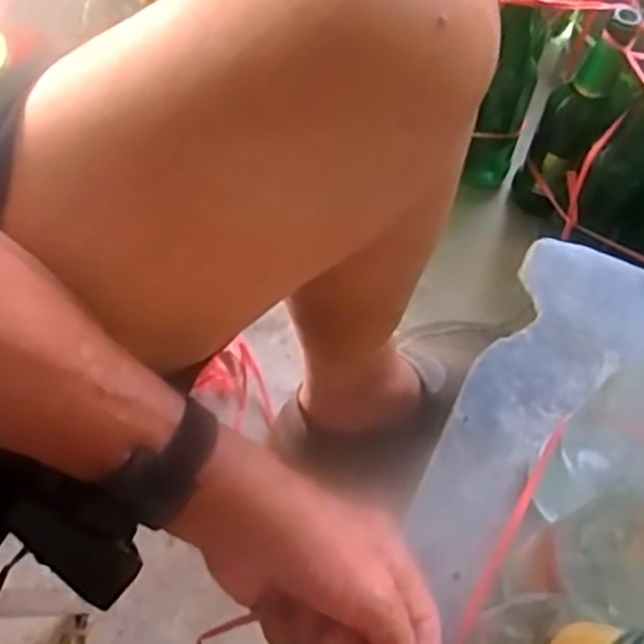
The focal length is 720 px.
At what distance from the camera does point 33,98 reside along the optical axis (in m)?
0.31

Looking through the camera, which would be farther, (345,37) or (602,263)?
(602,263)

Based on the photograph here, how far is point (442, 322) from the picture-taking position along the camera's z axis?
2.545 ft

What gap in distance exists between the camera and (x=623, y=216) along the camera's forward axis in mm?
763

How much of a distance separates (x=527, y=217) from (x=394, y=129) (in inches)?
22.95

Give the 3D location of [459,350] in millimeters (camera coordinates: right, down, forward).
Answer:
(137, 25, 737)

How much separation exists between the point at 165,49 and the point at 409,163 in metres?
0.12

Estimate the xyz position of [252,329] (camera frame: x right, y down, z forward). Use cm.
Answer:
(-7.7, 0.5, 79.5)

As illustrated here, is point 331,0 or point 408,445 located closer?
point 331,0

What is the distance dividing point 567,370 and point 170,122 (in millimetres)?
385

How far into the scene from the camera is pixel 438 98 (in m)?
0.30

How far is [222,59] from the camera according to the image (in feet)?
0.95

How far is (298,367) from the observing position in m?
0.79

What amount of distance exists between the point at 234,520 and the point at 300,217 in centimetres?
14.4

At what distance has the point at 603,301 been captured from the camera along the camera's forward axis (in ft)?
1.93

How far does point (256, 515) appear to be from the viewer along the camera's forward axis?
34.9 cm

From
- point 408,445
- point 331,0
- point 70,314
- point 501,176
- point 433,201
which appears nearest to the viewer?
point 331,0

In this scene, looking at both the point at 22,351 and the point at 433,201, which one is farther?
the point at 433,201

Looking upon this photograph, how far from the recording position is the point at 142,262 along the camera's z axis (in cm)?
32.7

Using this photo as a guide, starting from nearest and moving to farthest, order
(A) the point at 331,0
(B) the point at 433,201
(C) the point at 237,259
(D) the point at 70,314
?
(A) the point at 331,0
(D) the point at 70,314
(C) the point at 237,259
(B) the point at 433,201

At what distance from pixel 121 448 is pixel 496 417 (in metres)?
0.31

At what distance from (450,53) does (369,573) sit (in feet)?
0.80

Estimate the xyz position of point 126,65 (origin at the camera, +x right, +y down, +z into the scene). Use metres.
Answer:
(-0.087, -0.114, 0.302)
